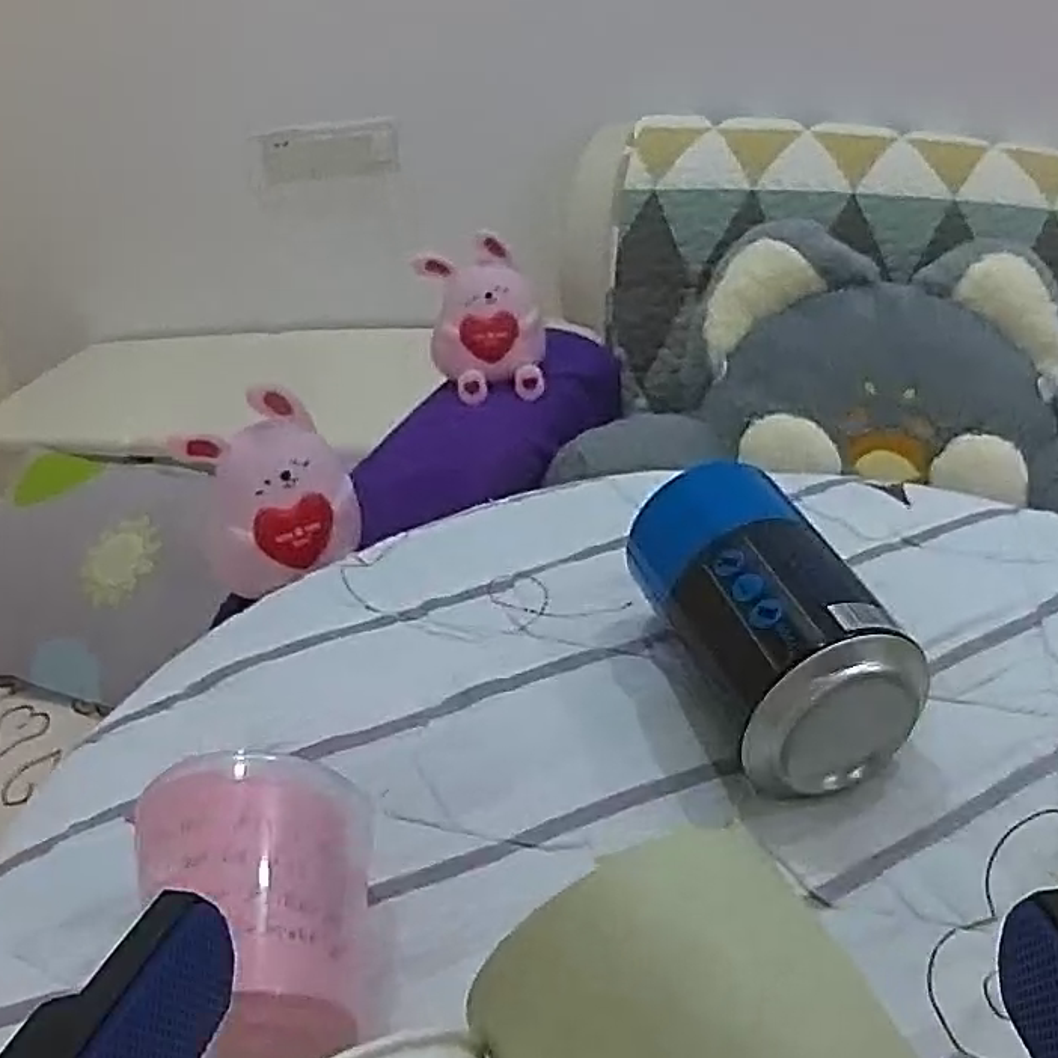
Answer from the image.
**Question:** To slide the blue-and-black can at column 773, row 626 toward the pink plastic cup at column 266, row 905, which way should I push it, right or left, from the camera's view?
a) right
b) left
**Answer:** b

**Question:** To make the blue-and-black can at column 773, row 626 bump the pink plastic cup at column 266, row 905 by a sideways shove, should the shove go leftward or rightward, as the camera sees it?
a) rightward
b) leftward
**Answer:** b

